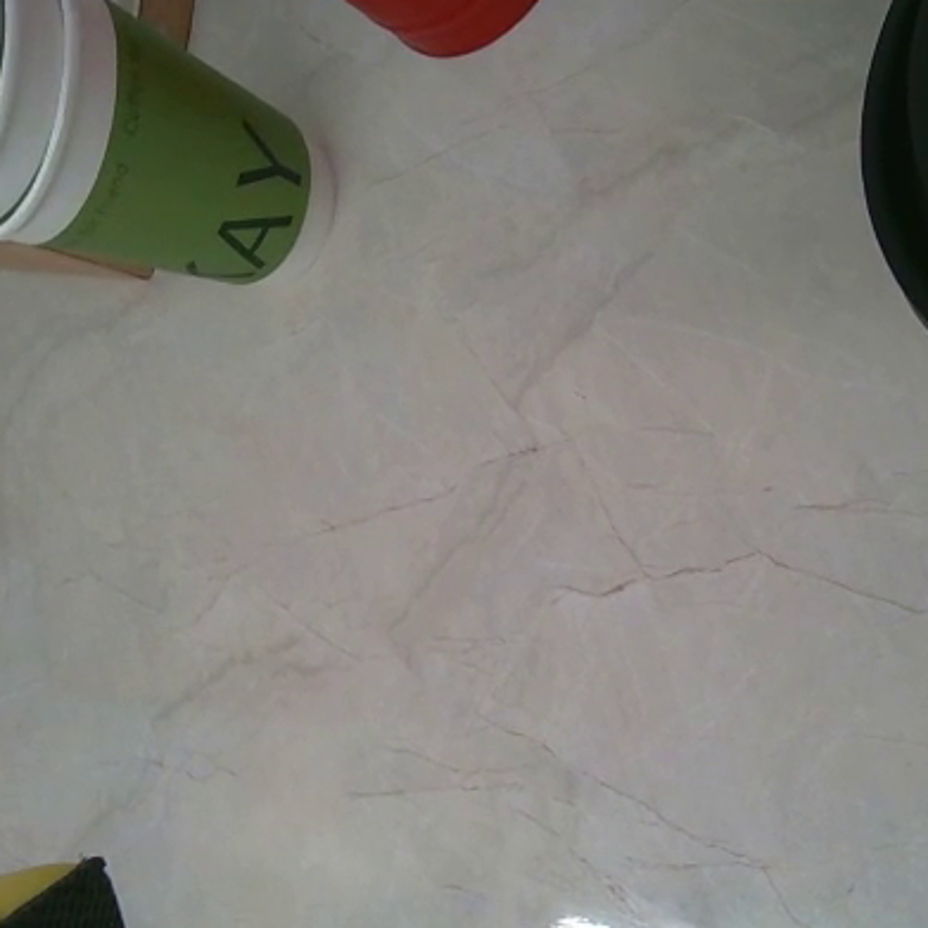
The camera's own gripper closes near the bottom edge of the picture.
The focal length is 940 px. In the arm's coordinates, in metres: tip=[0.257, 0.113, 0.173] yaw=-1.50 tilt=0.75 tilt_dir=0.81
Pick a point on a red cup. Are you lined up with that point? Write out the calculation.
Red cup: pixel (442, 20)
Where the gripper would land if lowered vertically: (924, 730)
Gap right in the image: about -0.136 m
Gap up in the image: about 0.224 m
Image right, in the arm's axes = (cos(yaw), sin(yaw)) = (cos(-1.50), sin(-1.50)) = (0.071, -0.997)
Image up, in the arm's axes = (-sin(yaw), cos(yaw)) = (0.997, 0.071)
Move = gap right * image right + gap up * image up = -0.136 * (0.071, -0.997) + 0.224 * (0.997, 0.071) = (0.214, 0.151) m
Goal = tip + move = (0.257, 0.113) + (0.214, 0.151) = (0.471, 0.264) m
Distance to move = sqrt(0.214^2 + 0.151^2) = 0.262 m
Lined up (within 0.02 m)? 0.262 >= 0.02, so no
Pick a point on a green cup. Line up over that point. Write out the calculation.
Green cup: pixel (205, 183)
Where the gripper would land if lowered vertically: (924, 730)
Gap right in the image: about -0.207 m
Gap up in the image: about 0.173 m
Image right, in the arm's axes = (cos(yaw), sin(yaw)) = (cos(-1.50), sin(-1.50)) = (0.071, -0.997)
Image up, in the arm's axes = (-sin(yaw), cos(yaw)) = (0.997, 0.071)
Move = gap right * image right + gap up * image up = -0.207 * (0.071, -0.997) + 0.173 * (0.997, 0.071) = (0.158, 0.219) m
Goal = tip + move = (0.257, 0.113) + (0.158, 0.219) = (0.415, 0.332) m
Distance to move = sqrt(0.158^2 + 0.219^2) = 0.270 m
Lined up before the move (within 0.02 m)? 0.270 >= 0.02, so no
